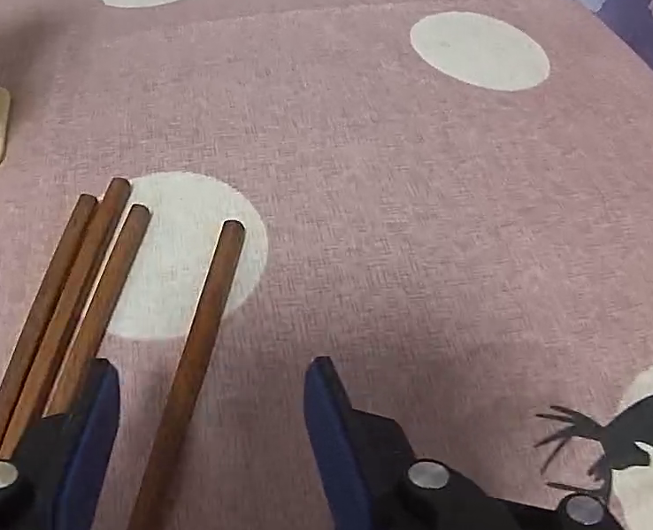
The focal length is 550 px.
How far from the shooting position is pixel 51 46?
0.246m

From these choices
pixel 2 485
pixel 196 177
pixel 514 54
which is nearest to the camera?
pixel 2 485

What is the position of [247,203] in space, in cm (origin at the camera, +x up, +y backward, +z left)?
(2.2, -18.9, 2.8)

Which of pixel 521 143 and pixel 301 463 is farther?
pixel 521 143

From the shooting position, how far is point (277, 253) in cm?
17.7

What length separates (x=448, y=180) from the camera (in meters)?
0.198

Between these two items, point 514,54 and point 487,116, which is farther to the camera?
point 514,54

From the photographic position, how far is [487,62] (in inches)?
9.56

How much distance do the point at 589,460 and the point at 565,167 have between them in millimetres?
116

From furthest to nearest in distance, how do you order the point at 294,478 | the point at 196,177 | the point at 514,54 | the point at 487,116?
1. the point at 514,54
2. the point at 487,116
3. the point at 196,177
4. the point at 294,478

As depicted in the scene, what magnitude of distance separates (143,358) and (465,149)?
14.2 centimetres

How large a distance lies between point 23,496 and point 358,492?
0.052 meters

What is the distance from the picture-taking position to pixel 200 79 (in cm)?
22.8

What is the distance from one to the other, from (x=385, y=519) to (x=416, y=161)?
150 millimetres

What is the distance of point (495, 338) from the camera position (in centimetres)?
16.3

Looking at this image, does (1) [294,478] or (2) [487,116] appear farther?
(2) [487,116]

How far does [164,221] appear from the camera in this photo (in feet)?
0.599

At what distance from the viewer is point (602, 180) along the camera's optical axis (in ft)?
0.667

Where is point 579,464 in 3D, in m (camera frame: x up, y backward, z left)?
(-0.058, -0.141, -0.077)

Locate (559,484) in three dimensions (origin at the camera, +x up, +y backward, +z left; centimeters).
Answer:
(-6.2, -13.8, -7.0)

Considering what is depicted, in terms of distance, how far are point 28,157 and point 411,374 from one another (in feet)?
0.563

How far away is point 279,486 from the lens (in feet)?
0.446

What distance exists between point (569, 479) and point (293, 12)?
243mm
